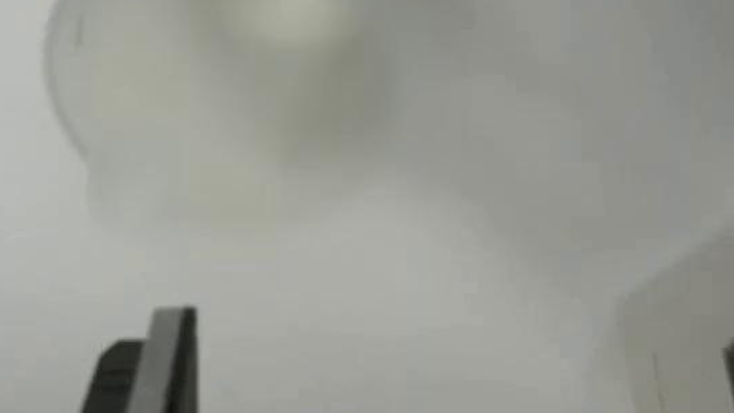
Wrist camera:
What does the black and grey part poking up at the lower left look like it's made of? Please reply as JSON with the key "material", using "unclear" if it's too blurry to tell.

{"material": "unclear"}

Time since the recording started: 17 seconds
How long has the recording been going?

The recording has been going for 17 seconds.

What is the distance between the camera and the spot seen at (x=224, y=49)?

321 mm.

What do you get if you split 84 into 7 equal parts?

12 in each part

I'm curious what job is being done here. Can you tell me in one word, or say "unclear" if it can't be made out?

Unclear

What's the camera depth reading for the spot at pixel (x=565, y=56)?

309 mm.

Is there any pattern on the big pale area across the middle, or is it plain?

Plain, no clear pattern

Compute the norm of the vector from the spot at pixel (x=64, y=70) to the spot seen at (x=224, y=49).

58 mm.

